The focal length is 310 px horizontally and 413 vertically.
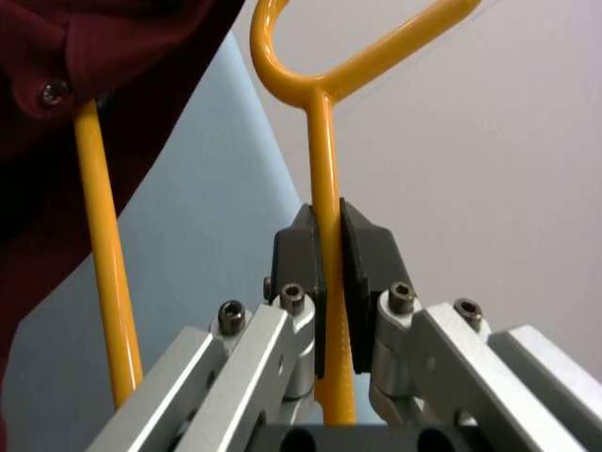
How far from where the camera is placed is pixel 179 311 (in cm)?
53.3

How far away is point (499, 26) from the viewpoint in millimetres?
706

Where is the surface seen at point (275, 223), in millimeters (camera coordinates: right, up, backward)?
(-41, 6, -558)

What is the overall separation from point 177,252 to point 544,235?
29.24 inches

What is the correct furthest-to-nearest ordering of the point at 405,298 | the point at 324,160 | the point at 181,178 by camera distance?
the point at 181,178
the point at 324,160
the point at 405,298

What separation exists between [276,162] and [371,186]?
8.94 inches

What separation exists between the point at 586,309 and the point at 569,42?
1.451ft

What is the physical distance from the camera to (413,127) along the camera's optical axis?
70.0cm

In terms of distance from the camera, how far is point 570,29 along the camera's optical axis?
2.242 feet

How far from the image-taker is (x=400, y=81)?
719 millimetres

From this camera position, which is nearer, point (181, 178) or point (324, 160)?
point (324, 160)

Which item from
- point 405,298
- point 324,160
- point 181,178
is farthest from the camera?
point 181,178

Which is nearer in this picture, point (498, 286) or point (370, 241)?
point (370, 241)

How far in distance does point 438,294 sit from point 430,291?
18 mm

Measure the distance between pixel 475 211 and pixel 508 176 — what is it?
0.093m

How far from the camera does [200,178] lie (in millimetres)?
577

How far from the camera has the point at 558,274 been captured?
2.045 ft

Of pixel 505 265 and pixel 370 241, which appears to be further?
pixel 505 265

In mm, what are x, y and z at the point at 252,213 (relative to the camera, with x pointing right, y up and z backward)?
(-83, 21, -562)

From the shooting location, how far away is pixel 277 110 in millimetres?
741

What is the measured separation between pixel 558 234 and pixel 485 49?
34.8cm

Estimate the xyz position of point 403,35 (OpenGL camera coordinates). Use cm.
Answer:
(4.5, 6.2, -13.0)

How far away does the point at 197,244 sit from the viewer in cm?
55.4
